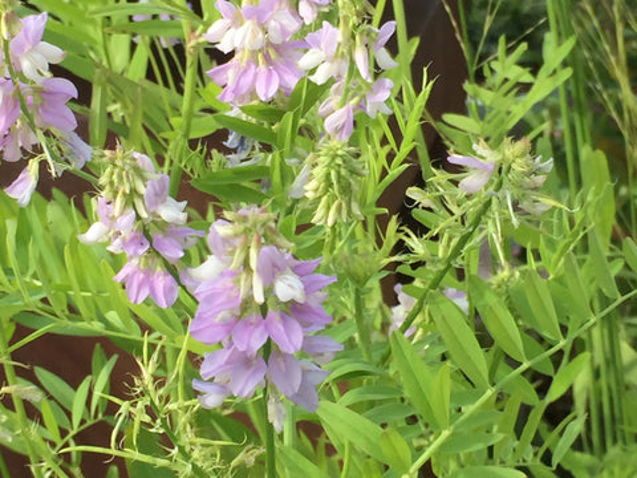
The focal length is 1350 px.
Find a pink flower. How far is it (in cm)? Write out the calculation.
Pixel: (33, 49)
Edges: (31, 15), (36, 81)
Apparent size = √((36 − 31)² + (81 − 15)²) = 66 px
Real size ≈ 2.2 cm
Depth = focal length × real size ÷ apparent size = 1350 × 2.2 ÷ 66 = 45.0 cm
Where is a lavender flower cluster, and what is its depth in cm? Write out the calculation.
Pixel: (259, 314)
Edges: (240, 210), (278, 422)
Apparent size = √((278 − 240)² + (422 − 210)²) = 215 px
Real size ≈ 6.1 cm
Depth = focal length × real size ÷ apparent size = 1350 × 6.1 ÷ 215 = 38.3 cm
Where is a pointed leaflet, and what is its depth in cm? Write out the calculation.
Pixel: (459, 339)
Edges: (434, 292), (486, 387)
Apparent size = √((486 − 434)² + (387 − 292)²) = 108 px
Real size ≈ 3.6 cm
Depth = focal length × real size ÷ apparent size = 1350 × 3.6 ÷ 108 = 45.0 cm
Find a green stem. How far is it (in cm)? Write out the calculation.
Pixel: (446, 266)
Edges: (401, 332), (491, 198)
Apparent size = √((491 − 401)² + (332 − 198)²) = 161 px
Real size ≈ 5.3 cm
Depth = focal length × real size ÷ apparent size = 1350 × 5.3 ÷ 161 = 44.4 cm
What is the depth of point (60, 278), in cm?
53.3
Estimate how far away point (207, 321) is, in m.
0.38
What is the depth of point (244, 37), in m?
0.44
